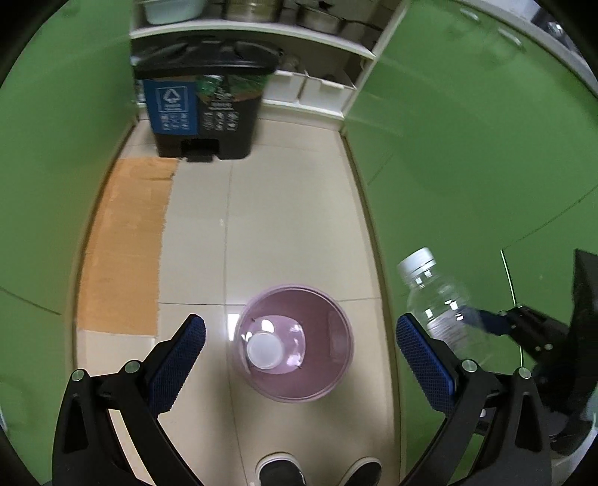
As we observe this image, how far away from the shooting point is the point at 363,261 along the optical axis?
0.719 m

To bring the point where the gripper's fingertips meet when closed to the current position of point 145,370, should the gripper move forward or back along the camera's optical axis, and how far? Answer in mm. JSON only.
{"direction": "back", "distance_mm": 69}

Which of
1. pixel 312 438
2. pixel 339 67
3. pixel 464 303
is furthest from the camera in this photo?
pixel 339 67

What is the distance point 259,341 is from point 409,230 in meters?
0.473

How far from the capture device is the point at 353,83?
77.9cm

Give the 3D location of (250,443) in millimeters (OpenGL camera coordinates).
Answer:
(-129, -477, -419)

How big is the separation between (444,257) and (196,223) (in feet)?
2.143

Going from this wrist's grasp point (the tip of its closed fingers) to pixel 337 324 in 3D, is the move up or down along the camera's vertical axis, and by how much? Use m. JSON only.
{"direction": "down", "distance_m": 0.101}

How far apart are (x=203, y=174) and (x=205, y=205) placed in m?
0.127

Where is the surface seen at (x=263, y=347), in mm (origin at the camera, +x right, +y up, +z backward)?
(-88, -220, -500)

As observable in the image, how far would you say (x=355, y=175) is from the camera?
34.24 inches

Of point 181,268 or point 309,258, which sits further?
point 309,258

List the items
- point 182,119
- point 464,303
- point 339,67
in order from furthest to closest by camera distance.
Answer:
point 339,67, point 182,119, point 464,303

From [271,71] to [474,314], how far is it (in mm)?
647

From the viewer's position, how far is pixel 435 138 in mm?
435

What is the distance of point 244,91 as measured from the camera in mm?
488

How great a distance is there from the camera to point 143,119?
702mm

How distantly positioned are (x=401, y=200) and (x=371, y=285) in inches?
10.88

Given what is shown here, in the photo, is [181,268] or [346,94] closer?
[181,268]

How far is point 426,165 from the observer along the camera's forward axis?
0.480 metres

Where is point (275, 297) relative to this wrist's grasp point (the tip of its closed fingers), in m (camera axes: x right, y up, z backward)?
(-0.050, -0.052, -0.312)

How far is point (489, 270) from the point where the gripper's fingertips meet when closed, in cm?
40.1

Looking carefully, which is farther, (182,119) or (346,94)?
(346,94)

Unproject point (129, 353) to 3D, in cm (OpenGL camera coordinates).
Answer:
(-43.9, -25.4, -42.3)

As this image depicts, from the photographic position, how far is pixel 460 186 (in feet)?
1.270

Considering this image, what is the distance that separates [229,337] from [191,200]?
0.418m

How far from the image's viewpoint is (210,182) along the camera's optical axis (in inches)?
26.66
